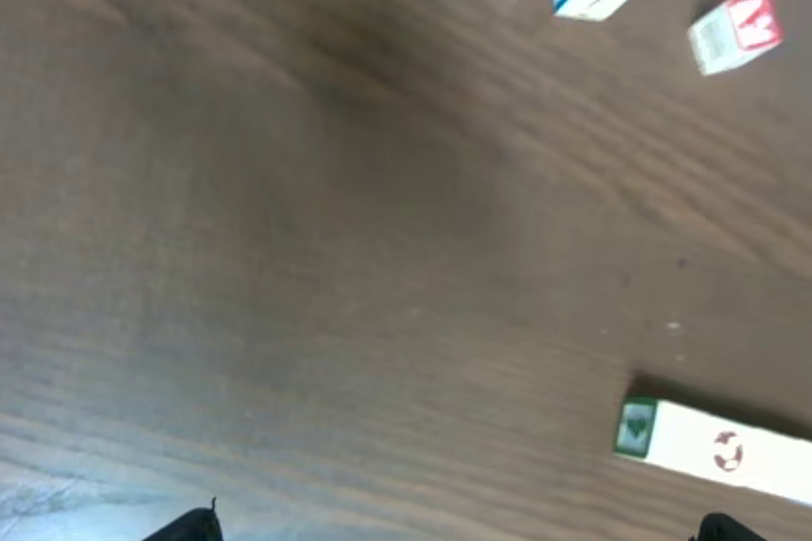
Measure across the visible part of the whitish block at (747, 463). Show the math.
True span: about 3.0 cm
Edge pixels: (741, 487), (757, 428)
Span in pixels = sqrt((757 - 741)^2 + (487 - 428)^2) = 61 px
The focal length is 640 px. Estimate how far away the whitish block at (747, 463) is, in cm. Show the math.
Depth = focal length * true span / span in pixels = 640 * 3.0 / 61 = 31.5 cm
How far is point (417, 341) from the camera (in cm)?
29.3
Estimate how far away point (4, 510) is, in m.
0.232
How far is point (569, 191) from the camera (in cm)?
32.8
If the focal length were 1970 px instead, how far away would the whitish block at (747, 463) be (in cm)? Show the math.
Depth = focal length * true span / span in pixels = 1970 * 3.0 / 61 = 96.9 cm
